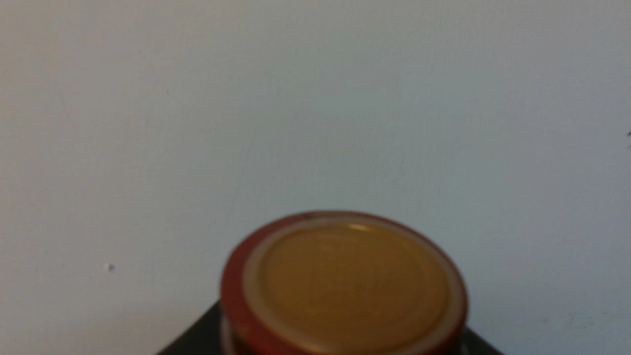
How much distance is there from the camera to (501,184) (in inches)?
8.60

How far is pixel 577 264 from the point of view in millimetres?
254

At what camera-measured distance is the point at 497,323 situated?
0.850ft

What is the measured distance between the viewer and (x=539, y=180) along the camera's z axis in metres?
0.222

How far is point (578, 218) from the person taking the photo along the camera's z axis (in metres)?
0.240

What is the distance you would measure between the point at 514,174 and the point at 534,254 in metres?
0.054

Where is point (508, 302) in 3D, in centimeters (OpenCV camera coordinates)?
(10.8, 6.8, 25.3)

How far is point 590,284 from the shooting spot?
26.5 cm

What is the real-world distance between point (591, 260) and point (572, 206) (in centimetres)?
4.6

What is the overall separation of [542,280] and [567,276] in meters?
0.017

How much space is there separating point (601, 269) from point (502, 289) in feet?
0.219

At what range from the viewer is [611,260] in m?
0.263

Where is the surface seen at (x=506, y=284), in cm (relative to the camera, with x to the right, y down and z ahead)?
(10.4, 5.6, 24.7)

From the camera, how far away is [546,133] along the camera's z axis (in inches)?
8.36

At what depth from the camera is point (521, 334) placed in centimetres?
26.7

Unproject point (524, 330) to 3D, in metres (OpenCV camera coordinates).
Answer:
(0.123, 0.087, 0.266)
